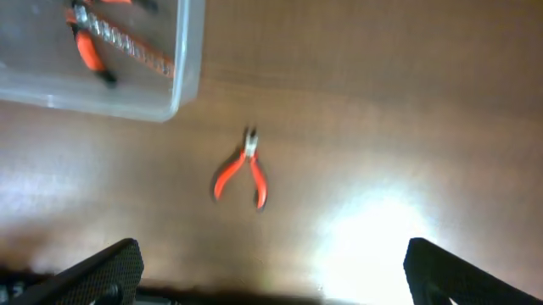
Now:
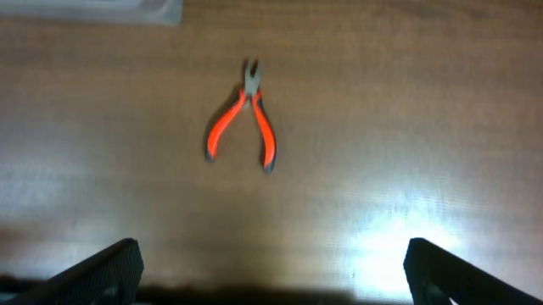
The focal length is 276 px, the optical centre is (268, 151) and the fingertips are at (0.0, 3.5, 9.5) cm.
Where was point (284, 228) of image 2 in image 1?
[270, 251]
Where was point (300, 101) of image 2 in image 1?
[288, 159]
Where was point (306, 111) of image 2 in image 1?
[292, 168]
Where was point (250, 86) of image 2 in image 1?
[249, 151]
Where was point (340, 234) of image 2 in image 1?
[313, 257]
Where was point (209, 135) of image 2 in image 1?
[215, 183]
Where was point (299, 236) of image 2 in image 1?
[281, 258]
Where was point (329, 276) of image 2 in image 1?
[303, 287]
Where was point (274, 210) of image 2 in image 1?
[263, 238]
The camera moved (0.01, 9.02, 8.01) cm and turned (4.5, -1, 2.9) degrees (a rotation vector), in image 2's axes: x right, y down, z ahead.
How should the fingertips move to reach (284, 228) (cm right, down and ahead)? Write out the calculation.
In image 1: (270, 251)
Lens distortion: small
Without the rotation = (270, 251) rotated by (-4.5, 1, -2.9) degrees = (281, 276)
Disparity in y = 276 - 228 = 48 px
Pixels from centre = 276 - 151 = 125 px
Depth = (focal length · move down - pixels from centre · move ahead) / disparity = (276 · 9.02 - 125 · 8.01) / 48 = (2489.52 - 1001.25) / 48 = 1488.27 / 48 = 31.0 cm
Right of the camera = (x - centre x) · depth / focal length = (284 - 268) · 31.0 / 276 = 1.8 cm
Down from the camera = (y - centre y) · depth / focal length = (228 - 151) · 31.0 / 276 = 8.6 cm
Offset = (right, down, depth) - fingertips = (1.8, 8.6, 31.0) - (0.0, 3.5, 9.5) = (1.8, 5.1, 21.5) cm
Between the fingers? no
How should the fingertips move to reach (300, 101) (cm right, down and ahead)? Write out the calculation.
In image 1: (288, 159)
Lens distortion: small
Without the rotation = (288, 159) rotated by (-4.5, 1, -2.9) degrees = (294, 180)
Disparity in y = 180 - 101 = 79 px
Pixels from centre = 180 - 151 = 29 px
Depth = (focal length · move down - pixels from centre · move ahead) / disparity = (276 · 9.02 - 29 · 8.01) / 79 = (2489.52 - 232.29) / 79 = 2257.23 / 79 = 28.6 cm
Right of the camera = (x - centre x) · depth / focal length = (300 - 268) · 28.6 / 276 = 3.3 cm
Down from the camera = (y - centre y) · depth / focal length = (101 - 151) · 28.6 / 276 = -5.2 cm
Offset = (right, down, depth) - fingertips = (3.3, -5.2, 28.6) - (0.0, 3.5, 9.5) = (3.3, -8.7, 19.1) cm
Between the fingers? no
